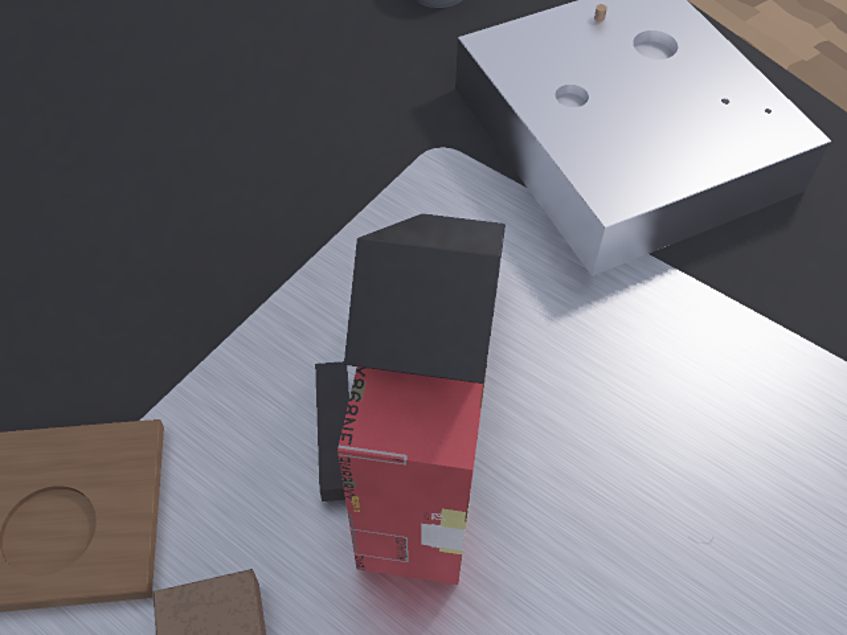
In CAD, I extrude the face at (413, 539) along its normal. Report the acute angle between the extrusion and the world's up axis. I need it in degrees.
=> About 90 deg
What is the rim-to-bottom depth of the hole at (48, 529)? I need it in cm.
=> About 0.3 centimeters
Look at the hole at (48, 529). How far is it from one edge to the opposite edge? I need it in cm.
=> About 4.0 centimeters
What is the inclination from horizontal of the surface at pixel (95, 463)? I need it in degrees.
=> About 0 deg
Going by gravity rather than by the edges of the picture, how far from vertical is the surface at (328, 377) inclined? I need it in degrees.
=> About 90 deg
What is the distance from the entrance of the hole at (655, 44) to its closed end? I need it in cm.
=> About 0.8 centimeters
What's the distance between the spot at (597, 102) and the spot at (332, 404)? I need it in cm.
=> About 22.0 centimeters
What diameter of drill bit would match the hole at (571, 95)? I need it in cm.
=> About 1.8 centimeters
